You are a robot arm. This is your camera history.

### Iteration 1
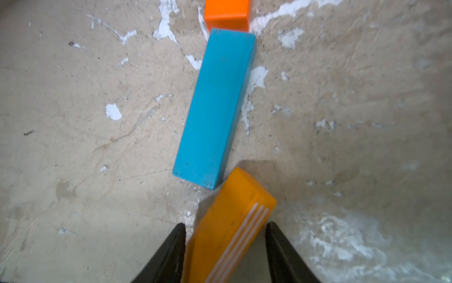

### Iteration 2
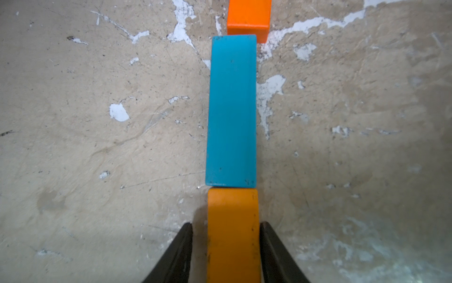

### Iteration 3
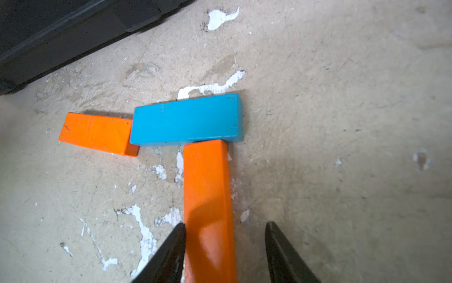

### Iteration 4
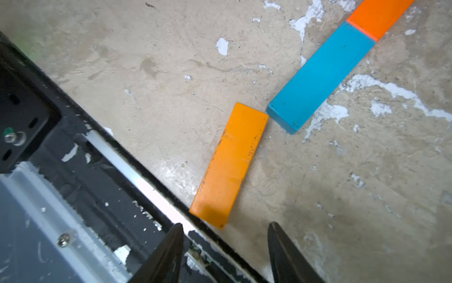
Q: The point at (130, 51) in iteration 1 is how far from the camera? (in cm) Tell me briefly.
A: The point at (130, 51) in iteration 1 sits about 13.0 centimetres away.
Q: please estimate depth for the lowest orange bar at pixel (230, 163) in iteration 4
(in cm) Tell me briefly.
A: 12.0 centimetres.
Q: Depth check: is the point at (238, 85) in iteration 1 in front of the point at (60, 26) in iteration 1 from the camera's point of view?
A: Yep.
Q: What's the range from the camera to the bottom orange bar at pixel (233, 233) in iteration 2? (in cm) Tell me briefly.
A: That's 8.6 centimetres.
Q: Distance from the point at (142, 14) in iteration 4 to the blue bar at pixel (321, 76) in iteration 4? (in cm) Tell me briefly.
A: Estimated: 18.5 centimetres.
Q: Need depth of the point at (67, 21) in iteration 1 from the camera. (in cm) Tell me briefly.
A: Approximately 14.7 centimetres.
